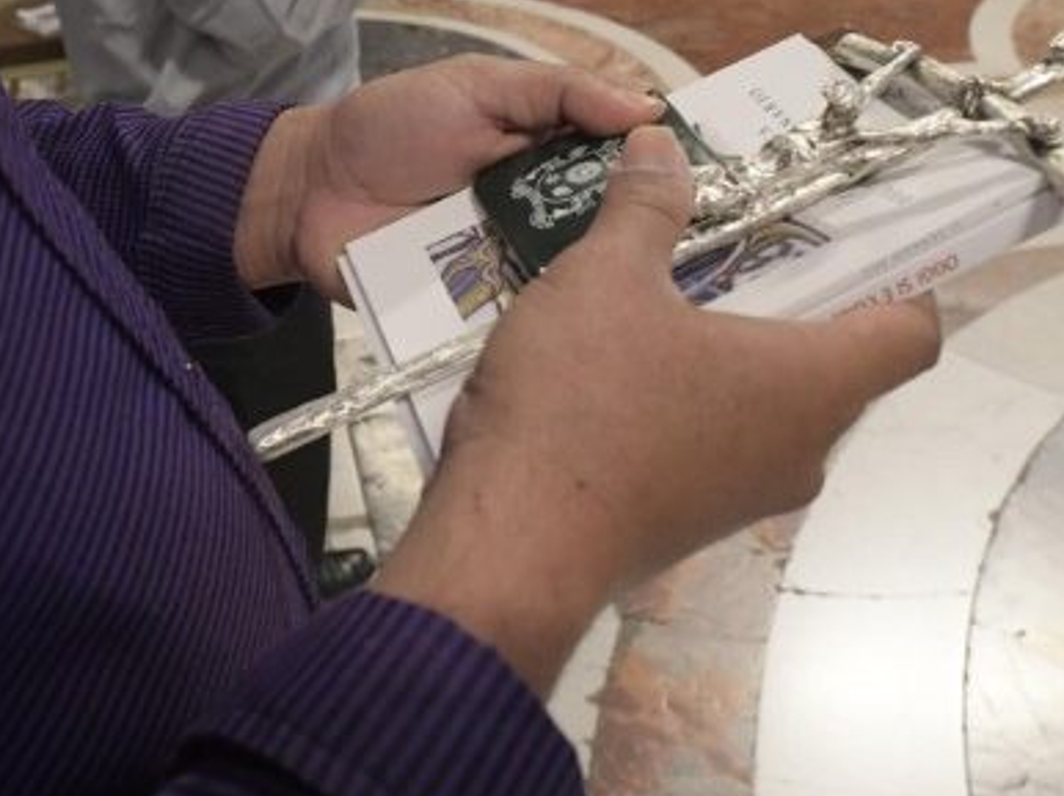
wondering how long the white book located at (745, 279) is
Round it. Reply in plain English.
About 22 cm.
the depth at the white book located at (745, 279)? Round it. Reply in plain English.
Approximately 44 cm.
